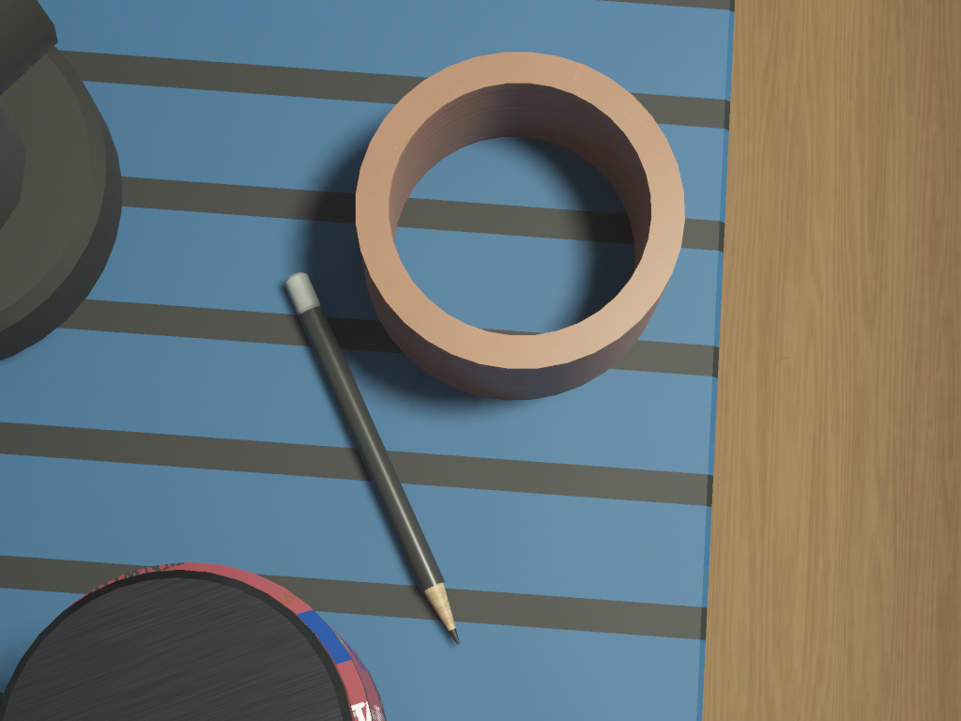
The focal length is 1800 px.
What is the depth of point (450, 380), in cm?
54.9
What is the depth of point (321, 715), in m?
0.402
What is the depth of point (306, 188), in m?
0.571
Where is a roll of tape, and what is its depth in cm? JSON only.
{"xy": [552, 116], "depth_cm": 55.2}
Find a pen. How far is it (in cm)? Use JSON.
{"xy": [370, 447], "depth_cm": 54.6}
